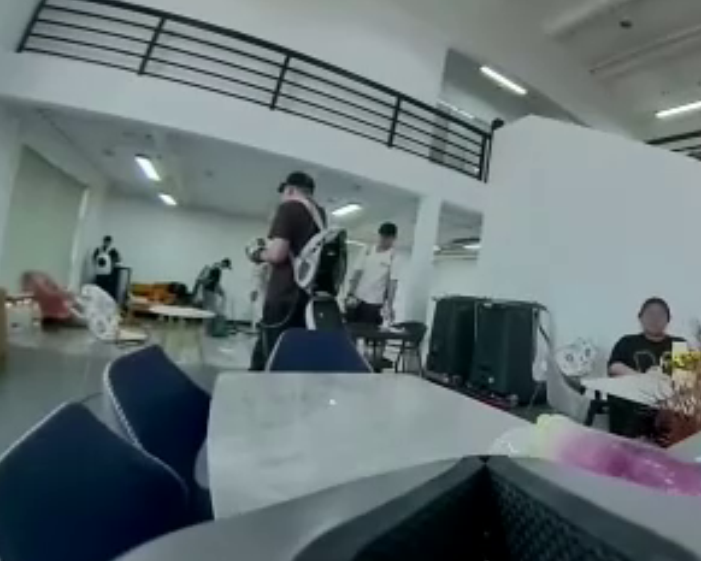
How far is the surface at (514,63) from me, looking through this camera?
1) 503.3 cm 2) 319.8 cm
1)
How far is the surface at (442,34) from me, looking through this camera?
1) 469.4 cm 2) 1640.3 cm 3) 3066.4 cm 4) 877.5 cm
1)
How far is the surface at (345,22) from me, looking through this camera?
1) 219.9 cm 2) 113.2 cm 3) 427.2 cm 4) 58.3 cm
3)
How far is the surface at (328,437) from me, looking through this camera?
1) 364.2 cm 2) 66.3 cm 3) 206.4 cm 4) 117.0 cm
2)
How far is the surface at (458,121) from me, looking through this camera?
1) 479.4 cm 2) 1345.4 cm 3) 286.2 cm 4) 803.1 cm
1)
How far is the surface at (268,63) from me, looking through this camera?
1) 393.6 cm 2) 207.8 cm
1)
